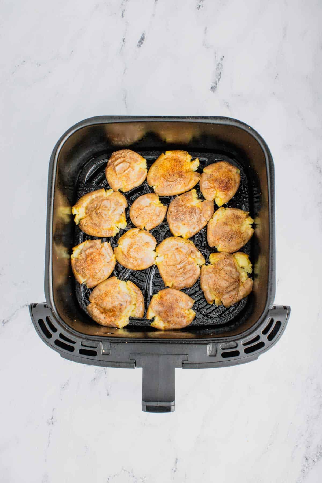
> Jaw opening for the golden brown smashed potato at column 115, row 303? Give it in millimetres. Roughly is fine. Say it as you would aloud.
sixty-five millimetres
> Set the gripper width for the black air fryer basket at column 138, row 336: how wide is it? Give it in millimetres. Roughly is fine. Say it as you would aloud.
two hundred forty-eight millimetres
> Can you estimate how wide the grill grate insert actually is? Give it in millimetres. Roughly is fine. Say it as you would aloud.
two hundred forty-nine millimetres
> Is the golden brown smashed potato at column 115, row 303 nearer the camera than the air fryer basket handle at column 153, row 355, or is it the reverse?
the air fryer basket handle
